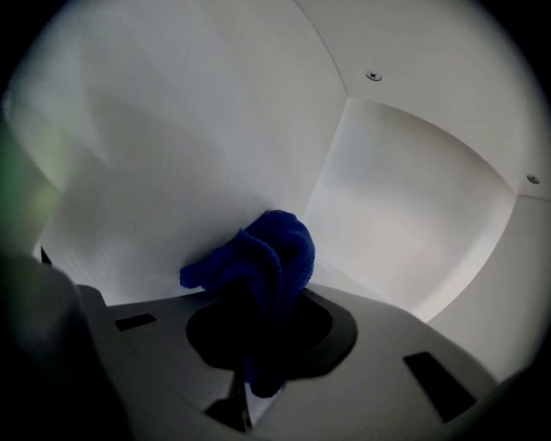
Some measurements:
point <252, 273> further from lens than point <270, 209>
Reply YES or NO.
NO
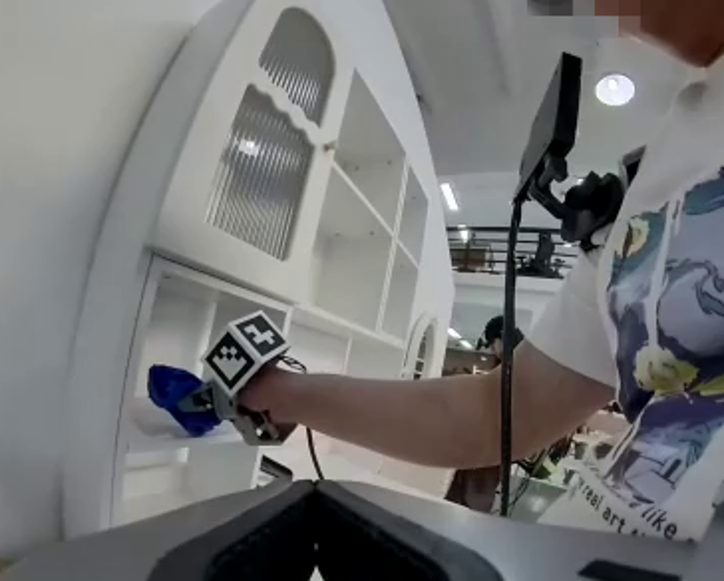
point <291, 444> further from lens than point <42, 373>
Reply YES or NO.
YES
